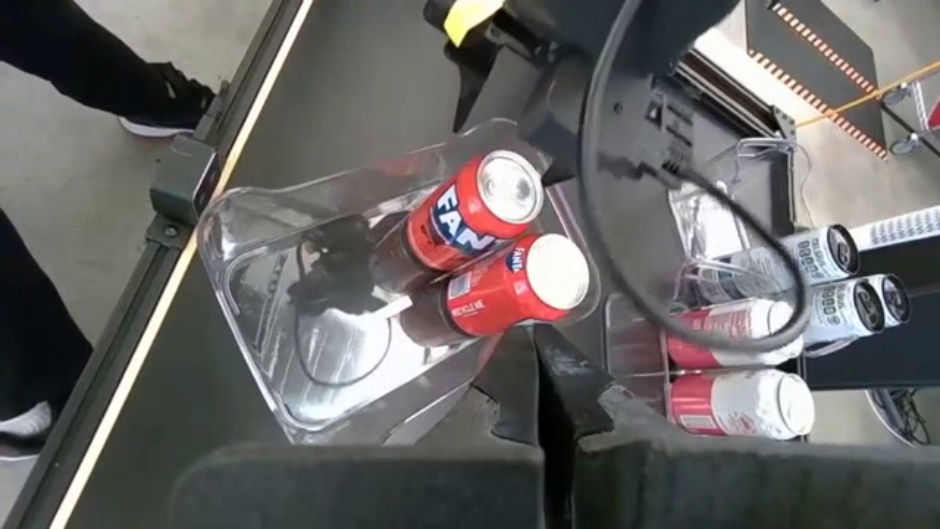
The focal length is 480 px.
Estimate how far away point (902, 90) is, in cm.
334.6
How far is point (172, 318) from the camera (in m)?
0.320
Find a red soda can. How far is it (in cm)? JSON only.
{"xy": [478, 212], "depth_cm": 32.2}
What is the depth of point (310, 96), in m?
0.409
